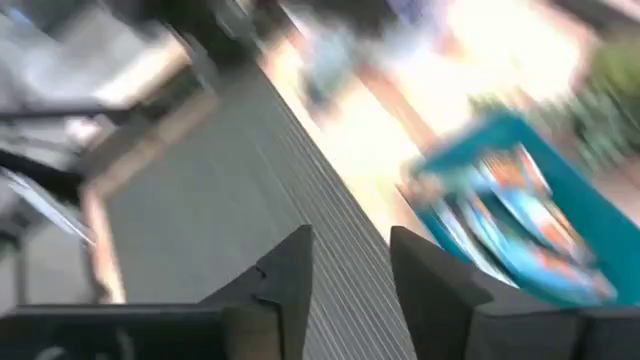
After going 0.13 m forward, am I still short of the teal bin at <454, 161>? Yes
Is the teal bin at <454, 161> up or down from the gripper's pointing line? Down
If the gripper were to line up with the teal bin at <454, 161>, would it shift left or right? Right
